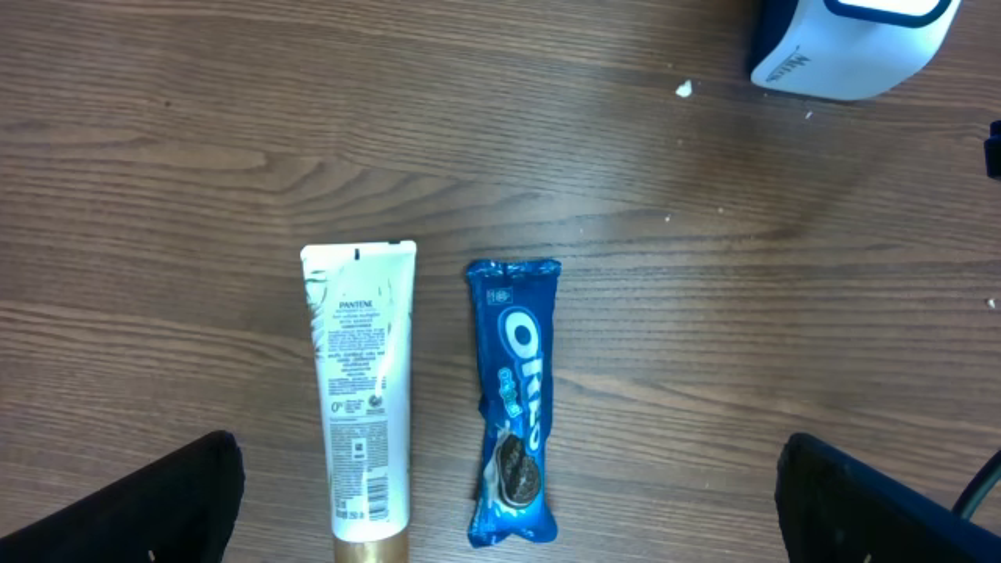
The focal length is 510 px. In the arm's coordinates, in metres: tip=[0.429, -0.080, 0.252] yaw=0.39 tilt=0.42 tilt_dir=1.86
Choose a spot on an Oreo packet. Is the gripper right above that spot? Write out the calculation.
Oreo packet: at (512, 288)
Spot straight below the gripper: (485, 323)
Error right in the image ≈ 0.017 m
Error up in the image ≈ 0.023 m
Image right, in the arm's axes = (cos(yaw), sin(yaw)) = (cos(0.39), sin(0.39)) = (0.925, 0.380)
Image up, in the arm's axes = (-sin(yaw), cos(yaw)) = (-0.380, 0.925)
Move = error right × image right + error up × image up = 0.017 × (0.925, 0.380) + 0.023 × (-0.380, 0.925) = (0.007, 0.028) m
Goal = tip + move = (0.429, -0.080) + (0.007, 0.028) = (0.436, -0.052) m
Distance to move = √(0.007² + 0.028²) = 0.029 m
Lined up (within 0.02 m)? 0.029 ≥ 0.02, so no
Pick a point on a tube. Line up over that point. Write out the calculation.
Tube: at (360, 274)
Spot straight below the gripper: (485, 323)
Error right in the image ≈ -0.083 m
Error up in the image ≈ 0.031 m
Image right, in the arm's axes = (cos(yaw), sin(yaw)) = (cos(0.39), sin(0.39)) = (0.925, 0.380)
Image up, in the arm's axes = (-sin(yaw), cos(yaw)) = (-0.380, 0.925)
Move = error right × image right + error up × image up = -0.083 × (0.925, 0.380) + 0.031 × (-0.380, 0.925) = (-0.089, -0.003) m
Goal = tip + move = (0.429, -0.080) + (-0.089, -0.003) = (0.340, -0.083) m
Distance to move = √((-0.089)² + (-0.003)²) = 0.089 m
Lined up to begin with (within 0.02 m)? 0.089 ≥ 0.02, so no
